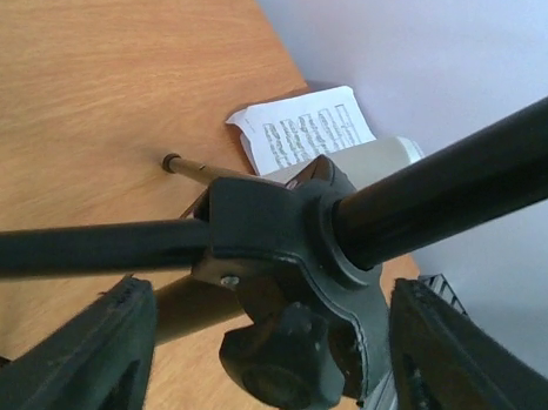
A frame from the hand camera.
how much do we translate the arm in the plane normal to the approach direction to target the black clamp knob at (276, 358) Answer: Right: 0.1 cm and down: 0.8 cm.
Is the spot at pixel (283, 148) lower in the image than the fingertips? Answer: No.
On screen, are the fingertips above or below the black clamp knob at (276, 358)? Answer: Above.
